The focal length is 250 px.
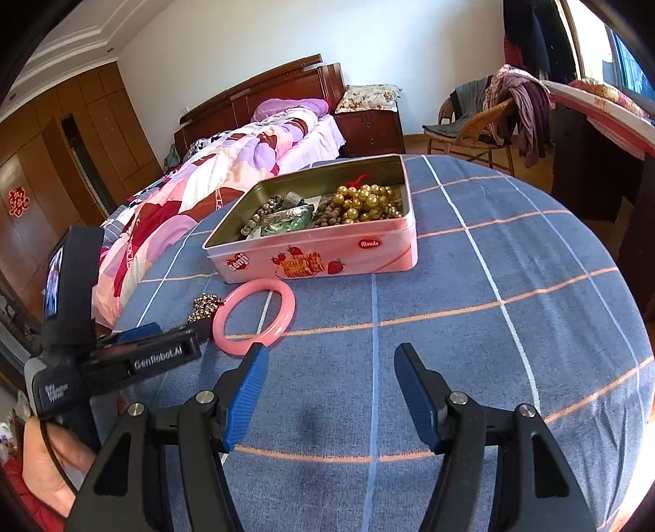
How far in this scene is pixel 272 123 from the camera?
1.381 metres

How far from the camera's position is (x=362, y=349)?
15.7cm

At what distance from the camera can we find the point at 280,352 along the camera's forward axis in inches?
6.77

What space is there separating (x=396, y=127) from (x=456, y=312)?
6.669 feet

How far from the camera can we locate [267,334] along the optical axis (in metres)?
0.180

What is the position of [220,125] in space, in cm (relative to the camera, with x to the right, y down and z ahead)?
(-113.2, -161.3, 203.7)

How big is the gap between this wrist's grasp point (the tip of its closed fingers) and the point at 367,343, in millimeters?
39

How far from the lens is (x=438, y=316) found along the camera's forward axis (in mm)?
157

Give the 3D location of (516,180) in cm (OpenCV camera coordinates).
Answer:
(22.8, -12.5, 22.7)

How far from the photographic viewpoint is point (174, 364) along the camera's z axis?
0.127m

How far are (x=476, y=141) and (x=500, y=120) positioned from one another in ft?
0.526

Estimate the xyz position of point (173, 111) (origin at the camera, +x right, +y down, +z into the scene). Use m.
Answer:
(-1.928, -2.091, 2.104)

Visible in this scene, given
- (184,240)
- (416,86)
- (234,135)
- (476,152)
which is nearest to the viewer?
(184,240)

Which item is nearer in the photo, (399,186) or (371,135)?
(399,186)

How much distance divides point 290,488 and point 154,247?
67.1cm

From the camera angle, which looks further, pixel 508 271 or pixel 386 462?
pixel 508 271

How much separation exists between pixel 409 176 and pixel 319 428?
0.996ft

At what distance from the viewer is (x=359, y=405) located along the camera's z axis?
131mm

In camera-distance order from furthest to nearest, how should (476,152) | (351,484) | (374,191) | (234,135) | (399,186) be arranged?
(234,135)
(476,152)
(399,186)
(374,191)
(351,484)

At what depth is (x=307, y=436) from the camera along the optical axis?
0.408 ft

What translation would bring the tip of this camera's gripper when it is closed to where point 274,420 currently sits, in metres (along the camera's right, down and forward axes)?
(-0.035, 0.049, 0.007)

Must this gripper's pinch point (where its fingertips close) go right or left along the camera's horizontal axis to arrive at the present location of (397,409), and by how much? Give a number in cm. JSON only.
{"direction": "right", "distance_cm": 3.6}

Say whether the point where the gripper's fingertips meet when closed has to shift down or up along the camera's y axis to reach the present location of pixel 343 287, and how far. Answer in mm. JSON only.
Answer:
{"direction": "up", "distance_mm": 32}

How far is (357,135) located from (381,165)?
188.2cm

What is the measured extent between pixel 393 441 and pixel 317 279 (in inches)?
5.64

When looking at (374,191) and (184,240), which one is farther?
(184,240)

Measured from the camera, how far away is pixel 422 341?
148mm
